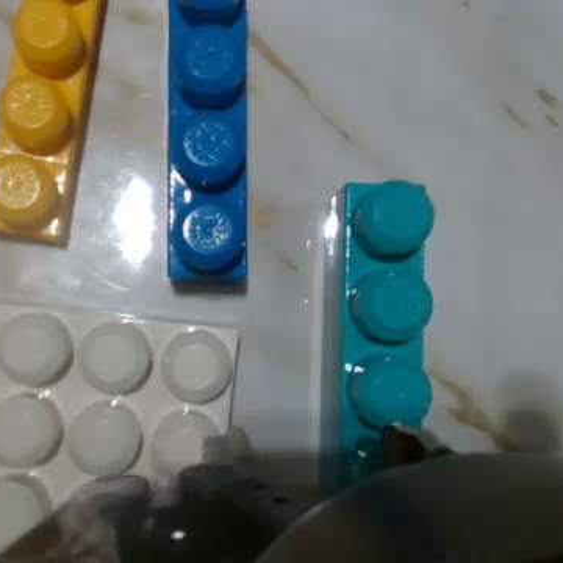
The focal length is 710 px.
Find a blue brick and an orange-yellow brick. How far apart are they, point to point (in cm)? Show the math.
Blue brick: pixel (208, 102), depth ≈ 26.8 cm
Orange-yellow brick: pixel (32, 179), depth ≈ 27.3 cm
Offset across the image ≈ 7.4 cm
Depth offset = 27.3 - 26.8 = 0.5 cm
Straight-line distance = √(offset across the image² + depth offset²) = √(7.4² + 0.5²) = 7.4 cm
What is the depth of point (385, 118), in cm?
31.6
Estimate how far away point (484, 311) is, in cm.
31.1
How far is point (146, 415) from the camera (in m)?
0.279
